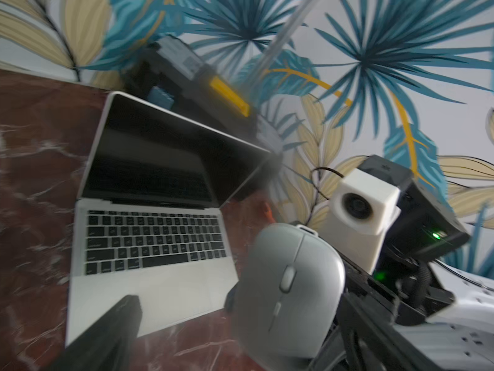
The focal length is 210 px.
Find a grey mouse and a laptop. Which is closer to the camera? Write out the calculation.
Grey mouse: at (292, 276), depth ≈ 11.8 cm
Laptop: at (167, 168), depth ≈ 37.0 cm
Depths: 11.8 < 37.0
Closer to the camera: grey mouse
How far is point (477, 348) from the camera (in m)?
0.31
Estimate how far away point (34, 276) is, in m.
0.27
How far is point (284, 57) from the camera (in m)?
0.75
